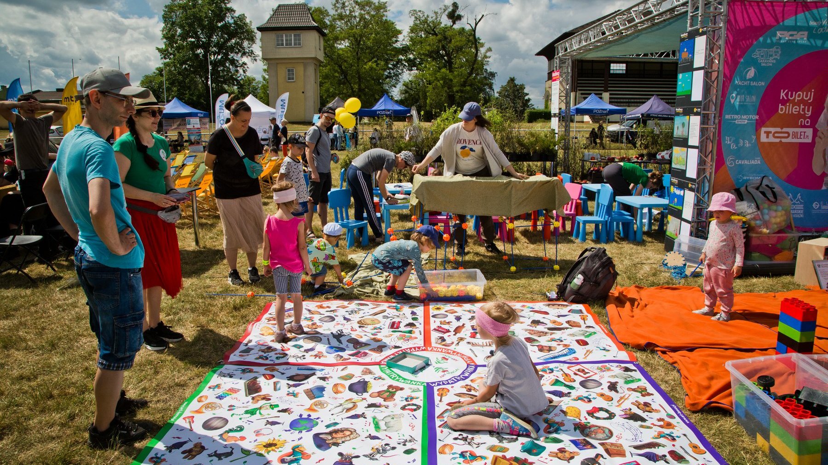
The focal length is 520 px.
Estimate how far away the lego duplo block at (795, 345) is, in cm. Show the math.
Endpoints: (776, 342), (813, 345)
True size ≈ 24.6 cm
Size in the image = √((813 - 776)² + (345 - 342)²) = 37 px
Distance from the camera = focal length · true size / size in the image = 520 · 24.6 / 37 = 345.7 cm
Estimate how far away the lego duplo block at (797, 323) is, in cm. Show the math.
Endpoints: (779, 318), (815, 328)
True size ≈ 25.0 cm
Size in the image = √((815 - 779)² + (328 - 318)²) = 37 px
Distance from the camera = focal length · true size / size in the image = 520 · 25.0 / 37 = 351.4 cm
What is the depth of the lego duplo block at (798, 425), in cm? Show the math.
Endpoints: (769, 421), (822, 432)
True size ≈ 27.9 cm
Size in the image = √((822 - 769)² + (432 - 421)²) = 54 px
Distance from the camera = focal length · true size / size in the image = 520 · 27.9 / 54 = 268.7 cm
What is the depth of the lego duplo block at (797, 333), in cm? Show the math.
Endpoints: (778, 329), (814, 338)
True size ≈ 24.8 cm
Size in the image = √((814 - 778)² + (338 - 329)²) = 37 px
Distance from the camera = focal length · true size / size in the image = 520 · 24.8 / 37 = 348.5 cm
